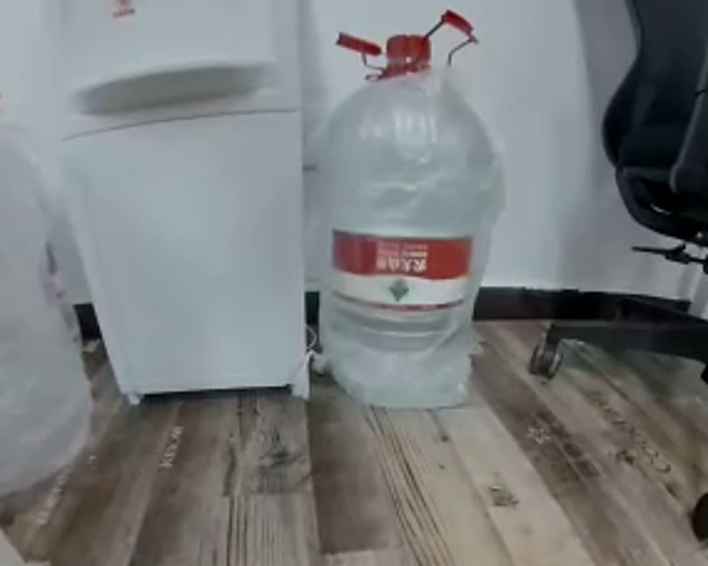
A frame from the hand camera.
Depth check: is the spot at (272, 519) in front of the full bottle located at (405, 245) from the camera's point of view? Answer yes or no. yes
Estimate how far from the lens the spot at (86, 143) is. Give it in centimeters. Roughly 38.3 cm from the viewpoint.
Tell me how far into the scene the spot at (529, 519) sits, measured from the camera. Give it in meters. Its depth is about 0.347 m.
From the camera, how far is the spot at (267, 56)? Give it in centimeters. About 40.6 cm from the camera.
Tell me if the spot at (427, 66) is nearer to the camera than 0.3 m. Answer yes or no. no
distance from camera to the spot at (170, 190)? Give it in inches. Its depth is about 16.6 in.
